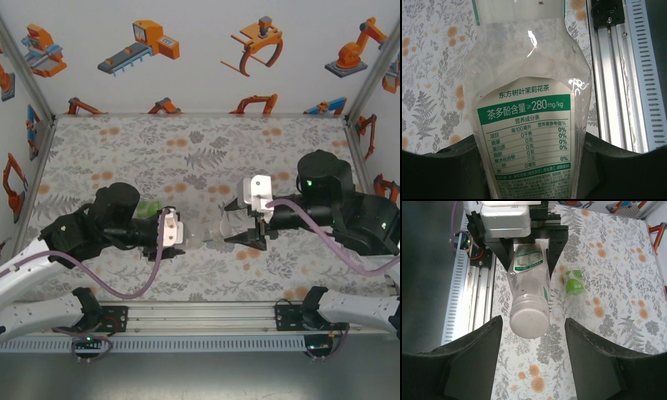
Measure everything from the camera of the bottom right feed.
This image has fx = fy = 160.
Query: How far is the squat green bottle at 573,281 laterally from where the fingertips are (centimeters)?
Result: 13.0 cm right or so.
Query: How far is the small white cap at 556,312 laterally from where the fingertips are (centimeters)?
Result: 7.2 cm right or so.
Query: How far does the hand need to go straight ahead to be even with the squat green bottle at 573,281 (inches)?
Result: Around 12.6 in forward.
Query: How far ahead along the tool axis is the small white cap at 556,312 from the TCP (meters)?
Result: That'd be 0.248 m.
